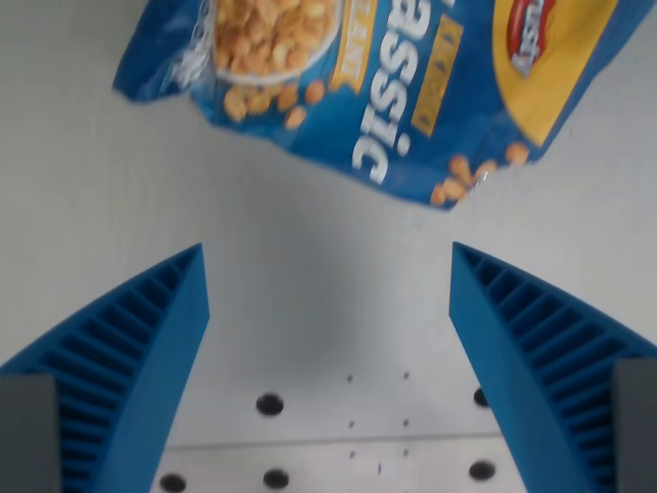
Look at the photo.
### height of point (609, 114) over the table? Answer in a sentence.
Point (609, 114) is 0.0 inches above the table.

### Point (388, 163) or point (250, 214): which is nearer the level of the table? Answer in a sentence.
The one that's lower is point (250, 214).

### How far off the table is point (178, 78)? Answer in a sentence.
Measured up from the table, point (178, 78) is at 1.2 inches.

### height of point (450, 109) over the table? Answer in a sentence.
Point (450, 109) is 1.0 inches above the table.

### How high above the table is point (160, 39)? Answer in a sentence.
Measured up from the table, point (160, 39) is at 1.6 inches.

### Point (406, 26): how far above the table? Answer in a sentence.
Measured up from the table, point (406, 26) is at 0.6 inches.

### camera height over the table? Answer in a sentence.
The lens's height over the table is 12.9 inches.

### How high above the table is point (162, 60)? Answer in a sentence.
Relative to the table, the height of point (162, 60) is 1.5 inches.

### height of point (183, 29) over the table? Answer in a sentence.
Point (183, 29) is 1.6 inches above the table.

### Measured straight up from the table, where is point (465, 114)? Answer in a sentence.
Point (465, 114) is 1.1 inches above the table.

